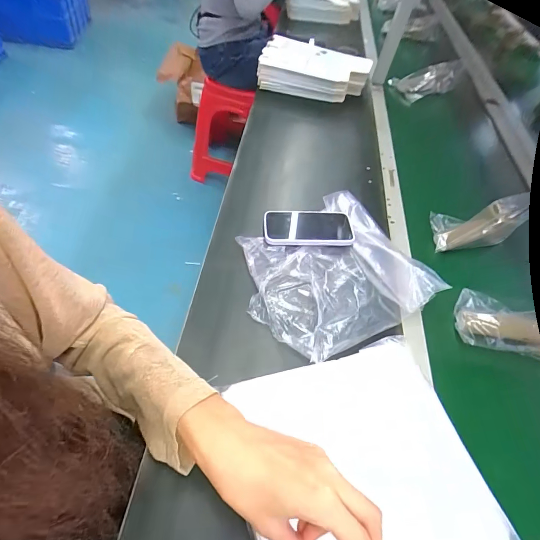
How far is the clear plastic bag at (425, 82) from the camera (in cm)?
95.0
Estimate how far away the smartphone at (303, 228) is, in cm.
58.8
